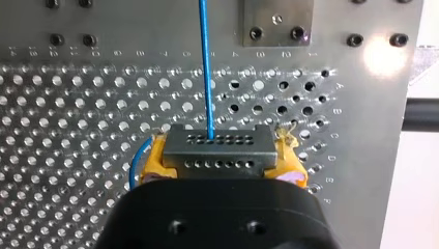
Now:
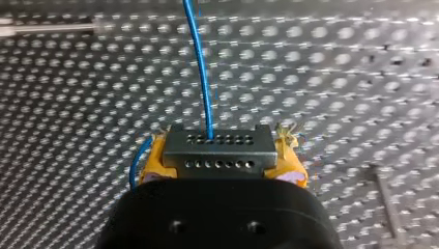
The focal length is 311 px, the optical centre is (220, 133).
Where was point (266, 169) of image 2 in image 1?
moved
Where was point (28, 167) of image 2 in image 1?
out of view
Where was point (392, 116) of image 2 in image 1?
hidden
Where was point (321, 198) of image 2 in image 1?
hidden
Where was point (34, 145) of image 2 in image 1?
out of view
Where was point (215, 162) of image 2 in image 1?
moved
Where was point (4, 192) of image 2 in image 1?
out of view
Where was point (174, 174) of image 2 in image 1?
moved
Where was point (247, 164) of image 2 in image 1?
moved
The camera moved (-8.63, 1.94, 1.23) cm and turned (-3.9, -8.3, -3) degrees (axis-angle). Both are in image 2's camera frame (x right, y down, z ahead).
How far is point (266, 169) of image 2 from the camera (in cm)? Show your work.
Same point in image 1: it moved, so can't triangulate
Depth ≈ 12.4 cm
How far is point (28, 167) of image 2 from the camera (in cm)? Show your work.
Same point in image 1: out of view, so can't triangulate
Depth ≈ 44.7 cm
